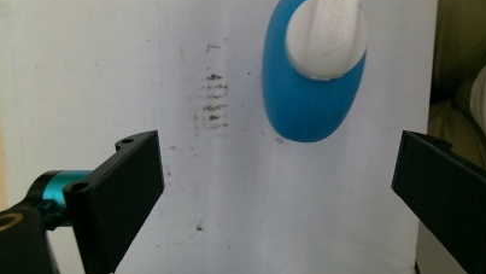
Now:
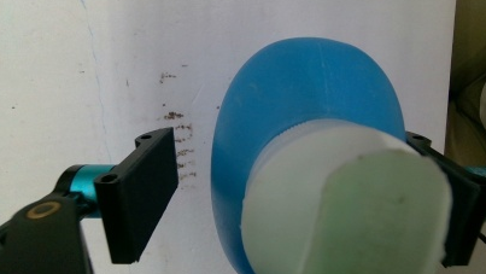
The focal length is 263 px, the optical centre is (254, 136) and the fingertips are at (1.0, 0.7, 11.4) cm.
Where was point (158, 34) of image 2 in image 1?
[209, 15]
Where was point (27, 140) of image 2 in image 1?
[101, 90]
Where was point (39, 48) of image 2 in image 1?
[120, 21]
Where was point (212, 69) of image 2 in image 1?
[247, 43]
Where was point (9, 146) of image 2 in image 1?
[88, 94]
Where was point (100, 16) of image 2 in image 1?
out of view
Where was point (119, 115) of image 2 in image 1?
[173, 74]
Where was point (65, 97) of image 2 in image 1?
[134, 58]
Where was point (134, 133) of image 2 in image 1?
[183, 89]
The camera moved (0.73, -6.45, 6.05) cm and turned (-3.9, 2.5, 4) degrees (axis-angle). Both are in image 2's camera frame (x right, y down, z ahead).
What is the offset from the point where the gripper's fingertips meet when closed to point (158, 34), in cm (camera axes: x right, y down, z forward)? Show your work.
In image 1: (209, 15)
Lens distortion: small
Without the rotation = (209, 15) rotated by (3.9, -2.5, -4) degrees = (186, -5)
Shift in y = -5 − 34 = -39 px
Pixels from centre = -5 − 136 = -141 px
Depth = (focal length × move down − pixels from centre × move ahead) ÷ shift = (263 × (-6.45) − (-141) × 6.05) ÷ (-39) = (-1696.35 − (-853.05)) ÷ (-39) = -843.3 ÷ (-39) = 21.6 cm
Right of the camera = (x − centre x) × depth ÷ focal length = (158 − 254) × 21.6 ÷ 263 = -7.9 cm
Down from the camera = (y − centre y) × depth ÷ focal length = (34 − 136) × 21.6 ÷ 263 = -8.4 cm
From the fingertips = (right, down, depth) − fingertips = (-7.9, -8.4, 21.6) − (1.0, 0.7, 11.4) = (-8.9, -9.1, 10.2) cm
Between the fingers? no
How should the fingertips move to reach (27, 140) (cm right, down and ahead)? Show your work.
In image 1: (101, 90)
Lens distortion: small
Without the rotation = (101, 90) rotated by (3.9, -2.5, -4) degrees = (79, 81)
Shift in y = 81 − 140 = -59 px
Pixels from centre = 81 − 136 = -55 px
Depth = (focal length × move down − pixels from centre × move ahead) ÷ shift = (263 × (-6.45) − (-55) × 6.05) ÷ (-59) = (-1696.35 − (-332.75)) ÷ (-59) = -1363.6 ÷ (-59) = 23.1 cm
Right of the camera ≈ -20.2 cm
Down from the camera ≈ 0.4 cm
From the fingertips = (right, down, depth) − fingertips = (-20.2, 0.4, 23.1) − (1.0, 0.7, 11.4) = (-21.2, -0.3, 11.7) cm
Between the fingers? no
